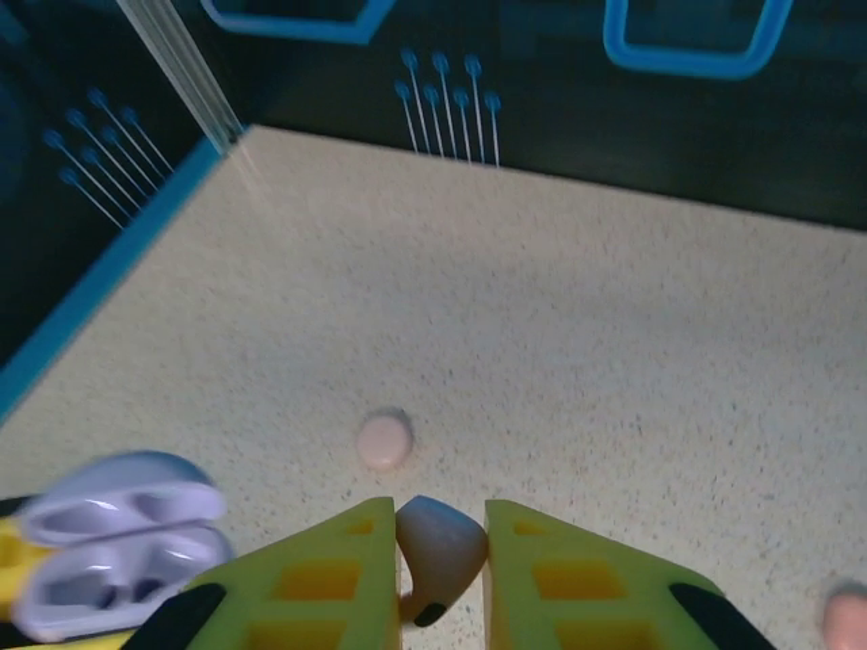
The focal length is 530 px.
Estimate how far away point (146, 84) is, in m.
0.68
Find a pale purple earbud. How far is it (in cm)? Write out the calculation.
Position in the image: (443, 539)
Opposite edges: (440, 501), (446, 609)
Span in the image = √((446 - 440)² + (609 - 501)²) = 108 px
True span ≈ 1.6 cm
Distance from the camera = focal length × true span / span in the image = 530 × 1.6 / 108 = 7.9 cm
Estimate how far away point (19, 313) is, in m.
0.62
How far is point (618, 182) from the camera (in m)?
0.58
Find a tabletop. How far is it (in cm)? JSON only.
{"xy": [610, 339], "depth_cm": 49.2}
